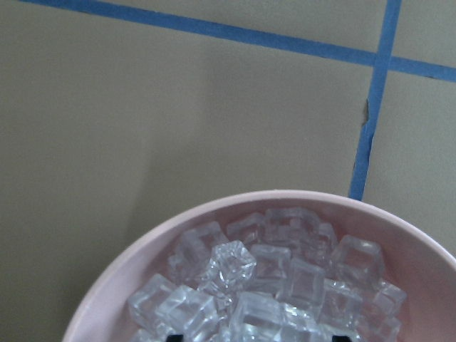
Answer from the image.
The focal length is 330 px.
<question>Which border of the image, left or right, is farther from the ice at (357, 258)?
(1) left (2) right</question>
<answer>1</answer>
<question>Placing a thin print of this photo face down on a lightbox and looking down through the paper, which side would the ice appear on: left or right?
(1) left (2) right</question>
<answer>1</answer>
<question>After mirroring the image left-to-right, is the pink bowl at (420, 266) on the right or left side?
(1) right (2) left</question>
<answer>2</answer>
